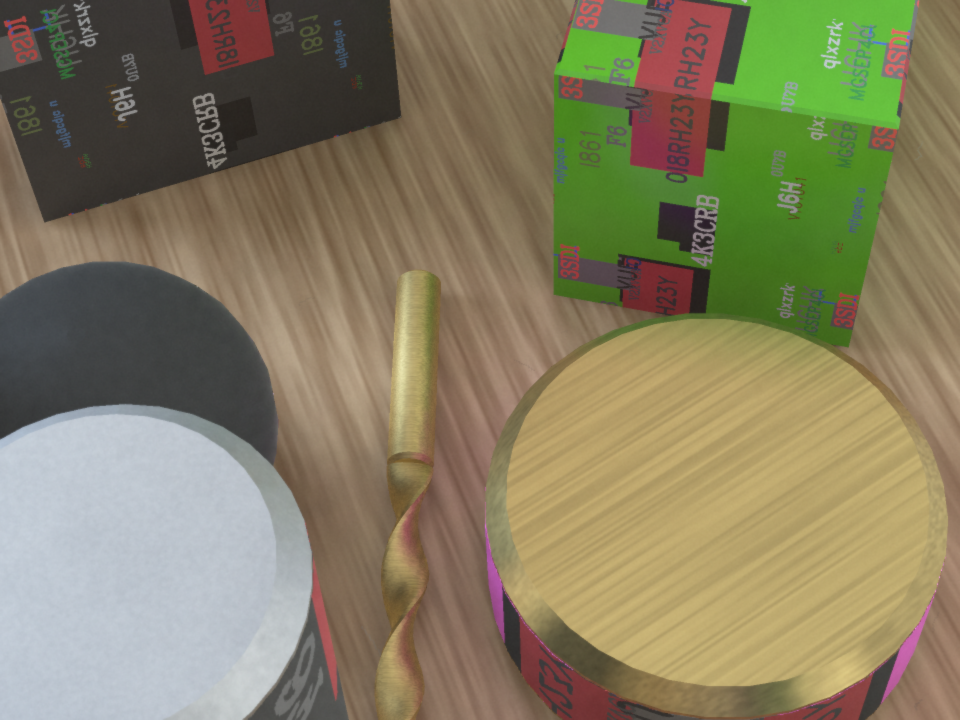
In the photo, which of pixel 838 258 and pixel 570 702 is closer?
pixel 570 702

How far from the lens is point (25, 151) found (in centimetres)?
42.0

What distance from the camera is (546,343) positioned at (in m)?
0.420

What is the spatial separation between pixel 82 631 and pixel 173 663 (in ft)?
0.040

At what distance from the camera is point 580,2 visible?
1.229ft

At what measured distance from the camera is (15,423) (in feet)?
1.128

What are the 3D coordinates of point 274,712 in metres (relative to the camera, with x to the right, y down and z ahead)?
(-0.025, 0.044, 0.242)

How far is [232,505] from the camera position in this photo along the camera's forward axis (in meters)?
0.247

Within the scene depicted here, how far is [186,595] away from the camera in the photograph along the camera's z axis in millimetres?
240

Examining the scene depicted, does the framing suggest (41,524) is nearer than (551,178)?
Yes

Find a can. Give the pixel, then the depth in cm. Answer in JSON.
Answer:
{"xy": [712, 527], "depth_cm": 35.5}

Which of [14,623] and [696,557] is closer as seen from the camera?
[14,623]

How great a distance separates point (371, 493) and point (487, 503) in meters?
0.045

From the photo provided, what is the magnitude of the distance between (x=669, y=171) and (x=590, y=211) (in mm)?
23

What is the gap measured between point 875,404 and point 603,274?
72mm

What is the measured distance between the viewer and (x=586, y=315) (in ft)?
1.389

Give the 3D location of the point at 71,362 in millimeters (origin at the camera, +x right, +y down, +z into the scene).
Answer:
(-72, 0, 344)

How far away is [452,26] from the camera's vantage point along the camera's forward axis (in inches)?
18.53
